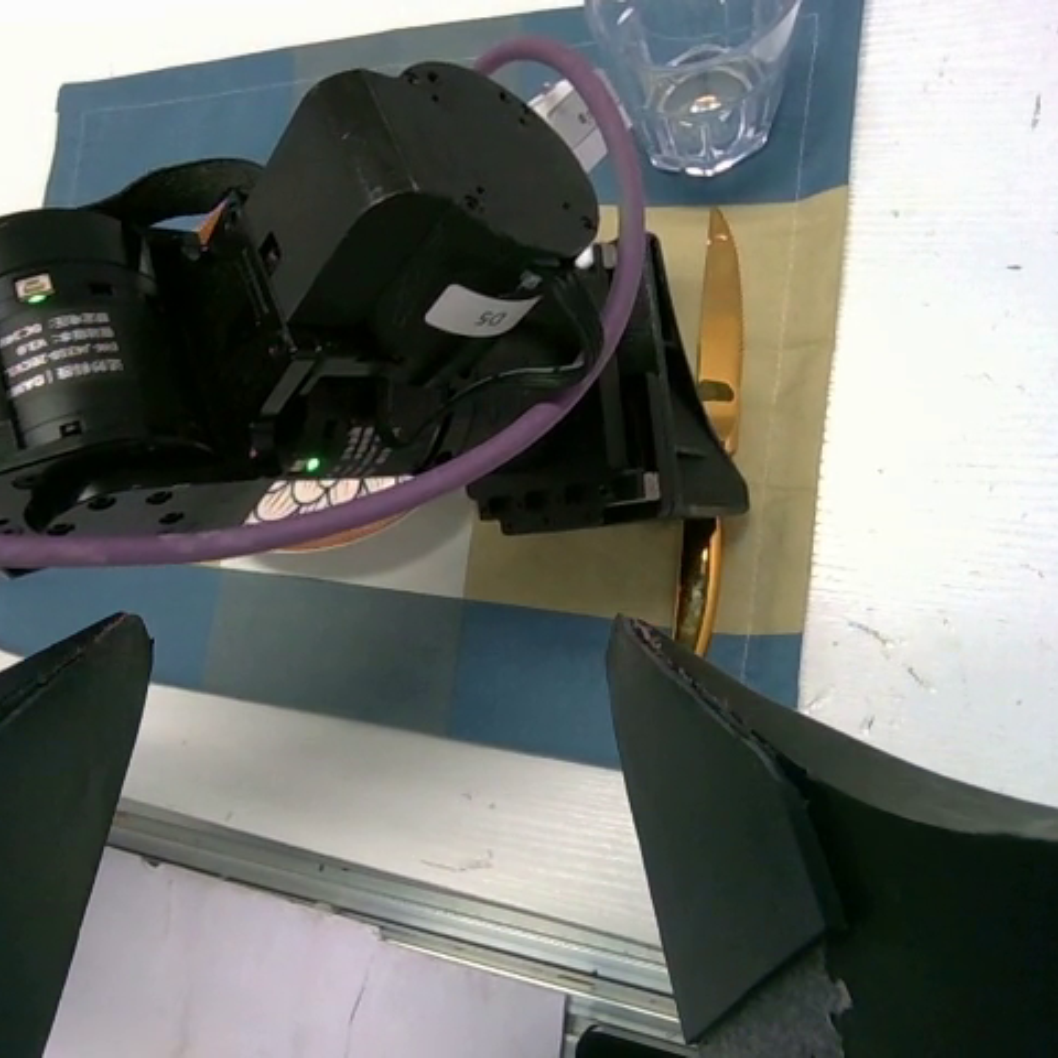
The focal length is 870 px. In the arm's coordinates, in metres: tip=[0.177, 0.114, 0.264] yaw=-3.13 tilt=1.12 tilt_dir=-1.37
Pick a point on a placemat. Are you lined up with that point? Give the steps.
Placemat: pixel (488, 644)
Where the gripper would land if lowered vertically: (615, 684)
Error right in the picture ≈ -0.057 m
Error up in the picture ≈ 0.019 m
Picture right, in the arm's axes = (cos(yaw), sin(yaw)) = (cos(-3.13), sin(-3.13)) = (-1.000, -0.012)
Picture up, in the arm's axes = (-sin(yaw), cos(yaw)) = (0.012, -1.000)
Move = error right × picture right + error up × picture up = -0.057 × (-1.000, -0.012) + 0.019 × (0.012, -1.000) = (0.057, -0.018) m
Target = tip + move = (0.177, 0.114) + (0.057, -0.018) = (0.234, 0.096) m
Length of the move = √(0.057² + (-0.018)²) = 0.060 m
Lined up (within 0.02 m)? 0.060 ≥ 0.02, so no
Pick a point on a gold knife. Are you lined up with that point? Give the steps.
Gold knife: pixel (724, 309)
Where the gripper would land if lowered vertically: (615, 684)
Error right in the picture ≈ 0.057 m
Error up in the picture ≈ 0.165 m
Picture right, in the arm's axes = (cos(yaw), sin(yaw)) = (cos(-3.13), sin(-3.13)) = (-1.000, -0.012)
Picture up, in the arm's axes = (-sin(yaw), cos(yaw)) = (0.012, -1.000)
Move = error right × picture right + error up × picture up = 0.057 × (-1.000, -0.012) + 0.165 × (0.012, -1.000) = (-0.055, -0.166) m
Target = tip + move = (0.177, 0.114) + (-0.055, -0.166) = (0.122, -0.052) m
Length of the move = √((-0.055)² + (-0.166)²) = 0.175 m
Lined up (within 0.02 m)? 0.175 ≥ 0.02, so no
